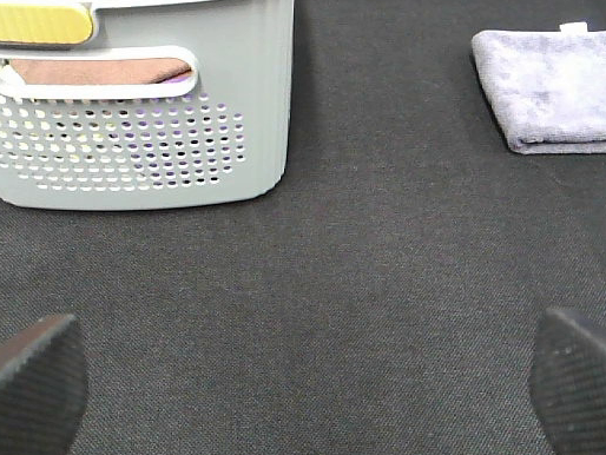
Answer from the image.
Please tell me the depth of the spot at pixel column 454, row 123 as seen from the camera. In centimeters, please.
About 50.4 centimeters from the camera.
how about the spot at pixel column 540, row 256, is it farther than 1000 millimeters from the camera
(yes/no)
no
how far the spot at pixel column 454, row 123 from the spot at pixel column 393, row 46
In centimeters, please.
Close to 11.8 centimeters.
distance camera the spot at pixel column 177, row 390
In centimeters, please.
The spot at pixel column 177, row 390 sits about 35.7 centimeters away.
